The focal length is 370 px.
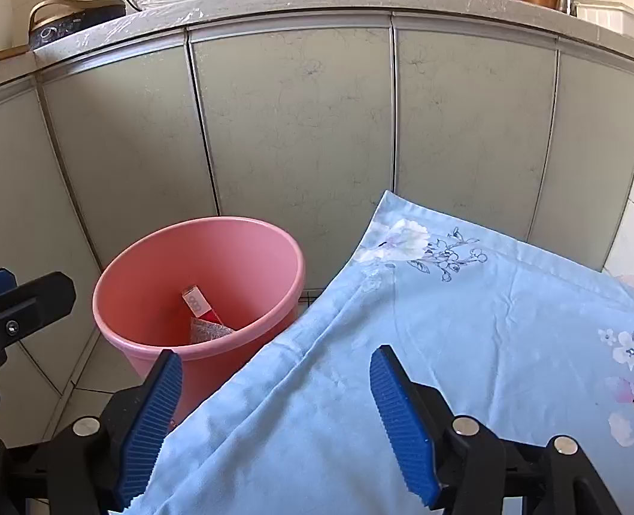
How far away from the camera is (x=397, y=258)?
0.362 meters

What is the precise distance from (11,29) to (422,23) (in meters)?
1.056

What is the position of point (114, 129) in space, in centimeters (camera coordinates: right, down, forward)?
(-43.7, -28.5, 68.6)

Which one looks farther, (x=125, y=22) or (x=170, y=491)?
(x=125, y=22)

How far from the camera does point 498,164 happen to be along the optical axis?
29.89 inches

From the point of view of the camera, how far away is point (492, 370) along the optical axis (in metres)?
0.259

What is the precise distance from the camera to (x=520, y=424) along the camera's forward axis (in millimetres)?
217

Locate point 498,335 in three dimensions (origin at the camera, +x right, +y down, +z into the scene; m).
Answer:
(0.158, 0.066, 0.287)

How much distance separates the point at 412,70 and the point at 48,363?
0.996 meters

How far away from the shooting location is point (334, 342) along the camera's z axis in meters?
0.290

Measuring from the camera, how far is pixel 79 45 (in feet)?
1.814

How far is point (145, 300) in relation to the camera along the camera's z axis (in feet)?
1.370

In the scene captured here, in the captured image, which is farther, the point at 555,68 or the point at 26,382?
the point at 555,68

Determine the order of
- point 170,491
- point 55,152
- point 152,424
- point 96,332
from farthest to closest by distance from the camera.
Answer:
point 96,332
point 55,152
point 170,491
point 152,424

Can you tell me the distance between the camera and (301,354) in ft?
0.904

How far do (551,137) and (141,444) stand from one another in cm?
94.0

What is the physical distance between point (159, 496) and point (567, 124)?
3.230 ft

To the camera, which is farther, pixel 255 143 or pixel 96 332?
pixel 96 332

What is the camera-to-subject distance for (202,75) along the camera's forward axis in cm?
63.8

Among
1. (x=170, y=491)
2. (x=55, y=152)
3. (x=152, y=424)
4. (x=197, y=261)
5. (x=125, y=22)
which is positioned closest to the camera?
(x=152, y=424)

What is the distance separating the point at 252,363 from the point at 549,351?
25.1 centimetres

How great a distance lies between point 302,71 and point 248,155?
210 mm

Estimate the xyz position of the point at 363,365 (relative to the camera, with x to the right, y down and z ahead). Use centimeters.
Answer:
(3.7, 8.2, 27.3)
